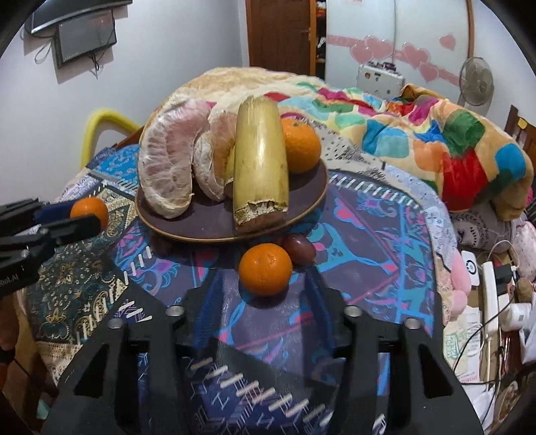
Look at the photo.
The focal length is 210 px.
Operator: How much jaw opening does the small orange seen at (265, 268) require, in mm? Digits only.
Robot: 31
Operator: i need the depth for the dark fruit seen at (300, 250)
Measure in mm. Digits only.
Robot: 138
Operator: Please determine how far apart the plate seen at (207, 221) and the dark fruit seen at (300, 250) are. Measure in mm. Digits only.
Robot: 79
